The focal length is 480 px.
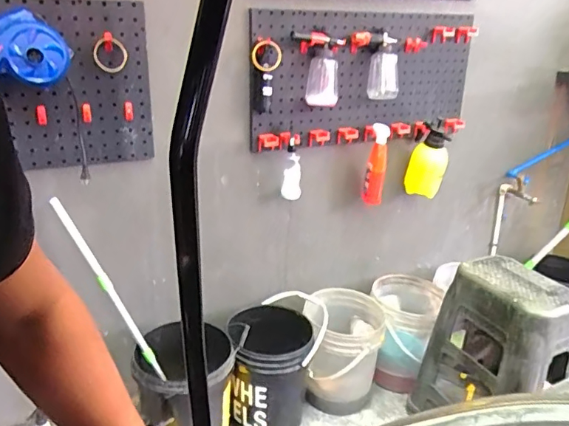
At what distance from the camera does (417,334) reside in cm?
189.5

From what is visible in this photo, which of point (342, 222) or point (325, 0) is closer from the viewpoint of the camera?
point (325, 0)

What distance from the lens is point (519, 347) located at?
58.99 inches

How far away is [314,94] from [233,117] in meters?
0.288

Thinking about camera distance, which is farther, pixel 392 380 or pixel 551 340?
pixel 392 380

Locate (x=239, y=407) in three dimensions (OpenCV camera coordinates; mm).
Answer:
(-160, 684, 1708)

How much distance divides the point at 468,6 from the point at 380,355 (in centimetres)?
142.2

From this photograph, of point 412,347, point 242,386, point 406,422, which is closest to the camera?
point 406,422

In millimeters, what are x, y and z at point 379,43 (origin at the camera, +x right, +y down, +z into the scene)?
(330, -592, 1681)

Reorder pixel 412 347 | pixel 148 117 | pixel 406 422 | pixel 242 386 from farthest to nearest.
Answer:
1. pixel 412 347
2. pixel 242 386
3. pixel 148 117
4. pixel 406 422

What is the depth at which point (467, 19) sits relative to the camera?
5.875 feet

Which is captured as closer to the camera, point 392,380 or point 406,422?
point 406,422

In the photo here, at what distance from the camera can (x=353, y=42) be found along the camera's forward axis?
1.627 metres

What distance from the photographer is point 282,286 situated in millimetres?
1904

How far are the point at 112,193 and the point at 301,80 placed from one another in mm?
756

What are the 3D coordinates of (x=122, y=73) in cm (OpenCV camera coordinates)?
(-46.0, -39.6, 136.1)

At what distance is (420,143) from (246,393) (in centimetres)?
116.2

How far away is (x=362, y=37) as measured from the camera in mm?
1621

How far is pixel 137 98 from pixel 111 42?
0.572ft

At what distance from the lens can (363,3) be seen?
1.614m

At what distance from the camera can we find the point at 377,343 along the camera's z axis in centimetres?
179.9

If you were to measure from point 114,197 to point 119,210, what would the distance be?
4.9 cm

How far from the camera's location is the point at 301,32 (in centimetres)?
157.1
